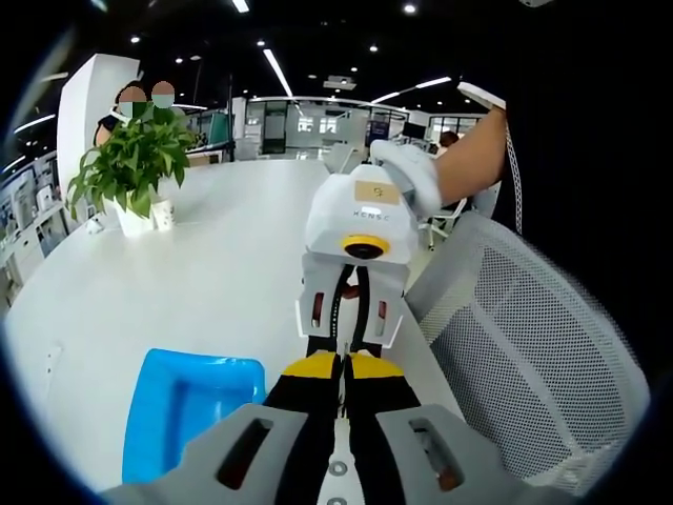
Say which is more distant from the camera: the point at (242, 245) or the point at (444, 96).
the point at (444, 96)
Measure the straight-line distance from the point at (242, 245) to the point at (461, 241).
~1.3 feet
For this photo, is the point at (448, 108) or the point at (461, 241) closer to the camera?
the point at (461, 241)
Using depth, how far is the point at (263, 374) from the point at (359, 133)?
~18.9 feet
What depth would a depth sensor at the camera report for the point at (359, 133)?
~16.3 feet
